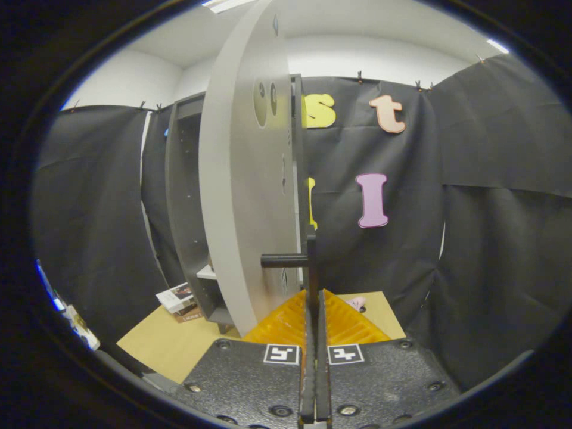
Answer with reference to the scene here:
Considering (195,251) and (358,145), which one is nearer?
(195,251)

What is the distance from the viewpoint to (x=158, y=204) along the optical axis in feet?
3.13

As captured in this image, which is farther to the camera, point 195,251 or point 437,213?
point 437,213

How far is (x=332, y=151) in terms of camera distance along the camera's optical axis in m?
0.91

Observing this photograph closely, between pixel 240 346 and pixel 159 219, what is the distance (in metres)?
1.15

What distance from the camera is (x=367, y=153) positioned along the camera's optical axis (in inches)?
34.33

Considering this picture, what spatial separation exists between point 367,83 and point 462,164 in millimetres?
737

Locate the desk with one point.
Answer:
(163, 342)

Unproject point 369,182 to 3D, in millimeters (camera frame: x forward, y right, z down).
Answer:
(888, 407, -185)

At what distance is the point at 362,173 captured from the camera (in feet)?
2.94

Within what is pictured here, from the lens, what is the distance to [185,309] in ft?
2.26

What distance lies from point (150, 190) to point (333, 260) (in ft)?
3.79

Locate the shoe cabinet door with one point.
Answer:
[244, 190]

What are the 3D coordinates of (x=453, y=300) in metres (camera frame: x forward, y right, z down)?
(0.682, 0.921, 0.552)

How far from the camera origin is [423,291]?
0.92 m

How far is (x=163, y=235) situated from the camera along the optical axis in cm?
97.5

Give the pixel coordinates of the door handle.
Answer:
(285,260)

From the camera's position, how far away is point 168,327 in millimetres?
611

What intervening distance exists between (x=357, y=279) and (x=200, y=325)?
2.830 ft
